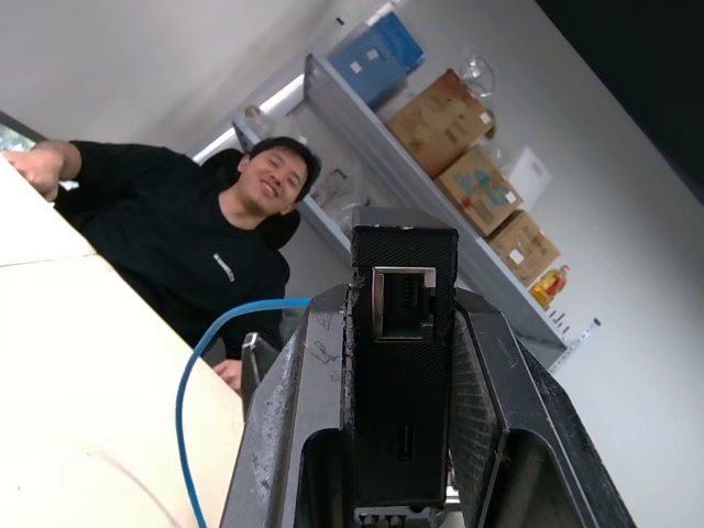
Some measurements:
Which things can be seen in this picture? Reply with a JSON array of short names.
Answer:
["gripper jaws", "black device with a port", "blue cable", "light-coloured table", "person in a black top", "chair", "grey shelving", "cardboard boxes", "blue box", "yellow and red item"]
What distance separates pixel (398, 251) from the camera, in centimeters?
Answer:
It's about 8.5 cm away.
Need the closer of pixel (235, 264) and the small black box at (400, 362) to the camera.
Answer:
Should be the small black box at (400, 362).
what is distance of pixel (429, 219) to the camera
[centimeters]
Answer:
That's 10.2 cm.
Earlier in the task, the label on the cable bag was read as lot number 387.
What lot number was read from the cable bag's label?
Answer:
Lot number 387
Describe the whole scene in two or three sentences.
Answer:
A dark gripper is holding a black device with a network-style port, and a blue cable runs beside it. Behind it, a smiling person in a black top sits at a light-coloured table. The view is tilted, with grey shelving holding cardboard boxes and a blue box against a pale wall.
